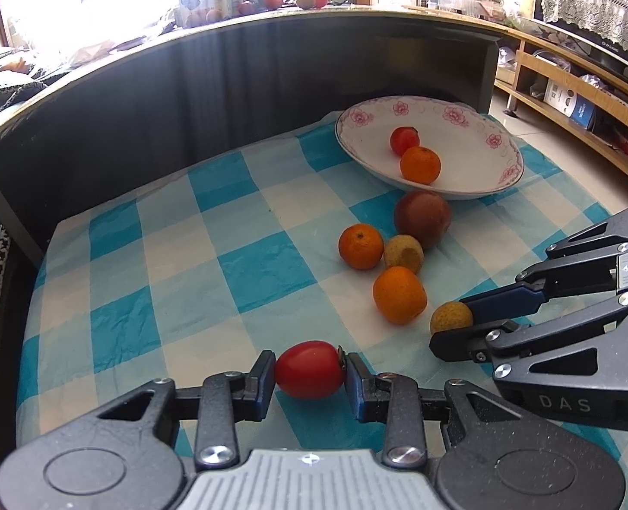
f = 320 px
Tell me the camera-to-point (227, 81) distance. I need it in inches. 10.1 in
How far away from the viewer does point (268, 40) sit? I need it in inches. 9.5 in
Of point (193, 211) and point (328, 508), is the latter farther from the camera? nope
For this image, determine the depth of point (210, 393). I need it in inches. 3.4 in
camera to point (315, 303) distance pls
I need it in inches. 8.0 in
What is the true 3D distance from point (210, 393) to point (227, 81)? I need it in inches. 10.5 in
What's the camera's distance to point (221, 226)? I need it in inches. 10.0 in
